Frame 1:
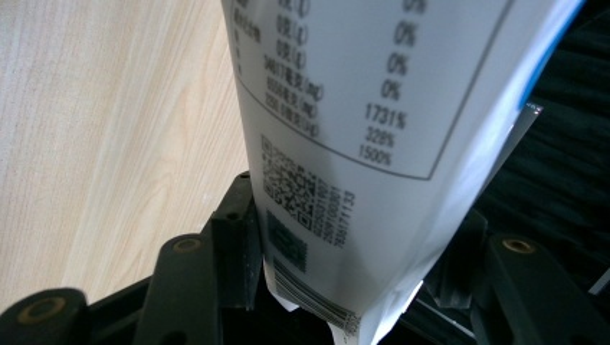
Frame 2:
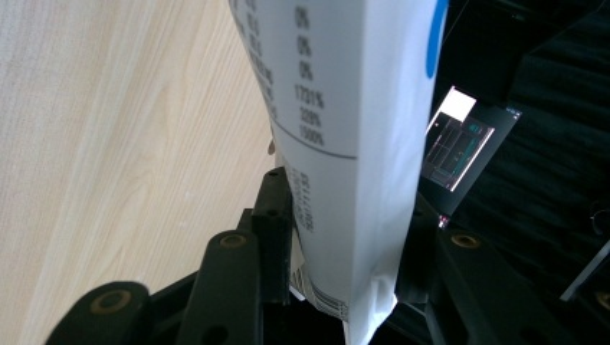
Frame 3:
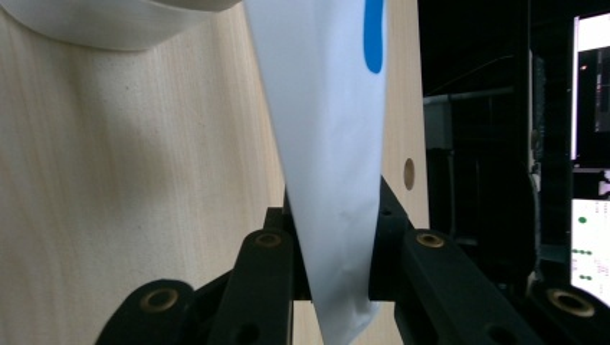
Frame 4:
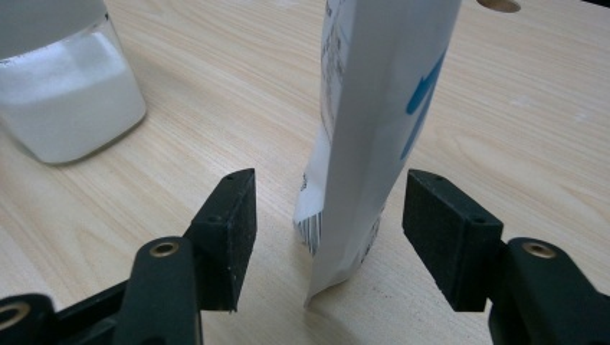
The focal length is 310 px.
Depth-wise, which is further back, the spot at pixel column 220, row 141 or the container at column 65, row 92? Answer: the spot at pixel column 220, row 141
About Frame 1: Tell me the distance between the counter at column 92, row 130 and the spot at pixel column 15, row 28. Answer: approximately 62 mm
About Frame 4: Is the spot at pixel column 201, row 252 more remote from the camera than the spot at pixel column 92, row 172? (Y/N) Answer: N
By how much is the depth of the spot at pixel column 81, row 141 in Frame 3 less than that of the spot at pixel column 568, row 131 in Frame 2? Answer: 1779 mm
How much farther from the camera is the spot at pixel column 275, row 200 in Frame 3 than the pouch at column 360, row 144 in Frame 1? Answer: 191 mm
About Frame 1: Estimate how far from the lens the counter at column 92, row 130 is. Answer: approximately 178 mm
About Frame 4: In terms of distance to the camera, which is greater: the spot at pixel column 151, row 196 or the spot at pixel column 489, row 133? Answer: the spot at pixel column 489, row 133
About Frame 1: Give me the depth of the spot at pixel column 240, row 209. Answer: approximately 81 mm
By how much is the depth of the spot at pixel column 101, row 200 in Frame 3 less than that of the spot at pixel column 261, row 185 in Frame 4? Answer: 30 mm
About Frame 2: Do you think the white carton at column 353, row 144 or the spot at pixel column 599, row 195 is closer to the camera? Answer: the white carton at column 353, row 144
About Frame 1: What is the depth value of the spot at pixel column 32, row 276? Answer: approximately 193 mm
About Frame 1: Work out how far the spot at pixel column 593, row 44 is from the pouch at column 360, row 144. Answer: approximately 2578 mm
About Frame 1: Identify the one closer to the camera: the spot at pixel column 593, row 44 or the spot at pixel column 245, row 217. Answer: the spot at pixel column 245, row 217
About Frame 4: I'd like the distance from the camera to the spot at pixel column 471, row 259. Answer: approximately 72 mm
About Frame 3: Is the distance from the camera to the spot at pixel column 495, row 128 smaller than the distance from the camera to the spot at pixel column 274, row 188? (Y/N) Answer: N
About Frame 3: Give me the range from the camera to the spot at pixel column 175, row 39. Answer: approximately 180 mm
